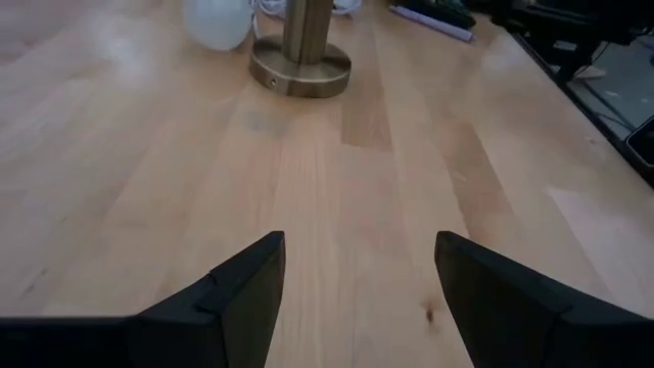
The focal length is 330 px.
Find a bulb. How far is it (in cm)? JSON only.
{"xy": [217, 18], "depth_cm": 28.9}
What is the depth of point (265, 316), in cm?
8.3
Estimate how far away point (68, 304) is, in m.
0.14
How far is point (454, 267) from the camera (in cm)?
9.2
